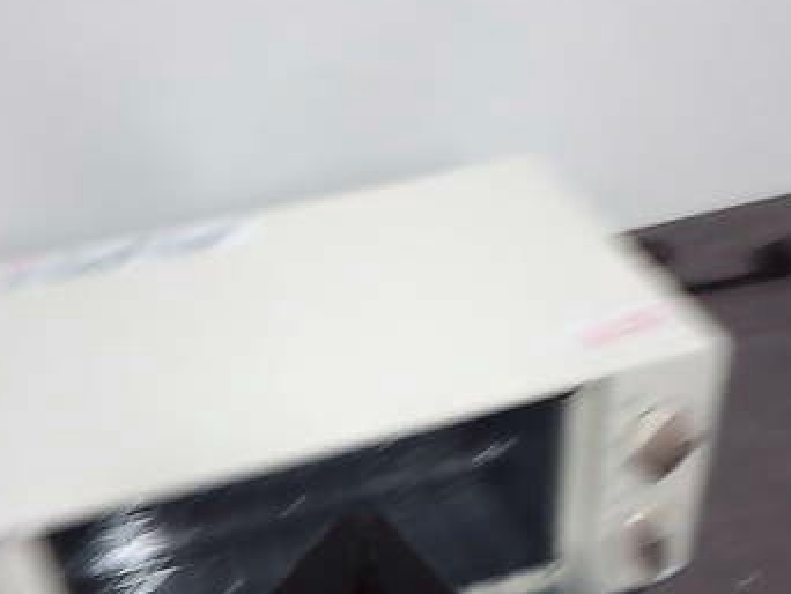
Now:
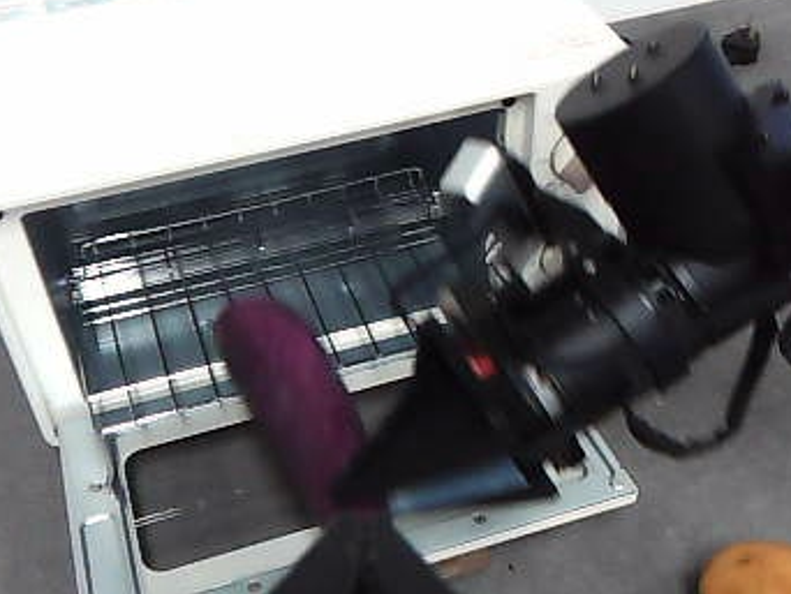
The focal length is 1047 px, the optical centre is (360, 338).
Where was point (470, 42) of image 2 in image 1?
[532, 315]
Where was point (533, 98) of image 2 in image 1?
[606, 382]
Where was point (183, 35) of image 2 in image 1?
[218, 302]
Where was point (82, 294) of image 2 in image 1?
[97, 566]
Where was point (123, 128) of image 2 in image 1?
[155, 423]
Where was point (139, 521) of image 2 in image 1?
out of view
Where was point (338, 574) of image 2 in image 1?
on the gripper
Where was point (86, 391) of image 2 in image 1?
out of view
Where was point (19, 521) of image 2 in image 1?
out of view
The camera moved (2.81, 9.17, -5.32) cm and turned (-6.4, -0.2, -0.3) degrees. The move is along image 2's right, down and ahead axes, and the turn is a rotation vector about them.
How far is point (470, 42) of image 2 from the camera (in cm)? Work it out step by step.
Same point in image 1: (532, 315)
Lens distortion: small
Without the rotation = (532, 315) rotated by (6.4, 0.2, 0.3) degrees = (538, 198)
Parallax in y = 198 − 42 = 156 px
Pixels from centre = 198 − 338 = -140 px
Depth = (focal length × move down − pixels from centre × move ahead) ÷ parallax = (1047 × 9.17 − (-140) × (-5.32)) ÷ 156 = (9600.99 − 744.8) ÷ 156 = 8856.19 ÷ 156 = 56.8 cm
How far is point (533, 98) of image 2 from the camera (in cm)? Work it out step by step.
Same point in image 1: (606, 382)
Lens distortion: small
Without the rotation = (606, 382) rotated by (6.4, 0.2, 0.3) degrees = (610, 266)
Parallax in y = 266 − 98 = 168 px
Pixels from centre = 266 − 338 = -72 px
Depth = (focal length × move down − pixels from centre × move ahead) ÷ parallax = (1047 × 9.17 − (-72) × (-5.32)) ÷ 168 = (9600.99 − 383.04) ÷ 168 = 9217.95 ÷ 168 = 54.9 cm
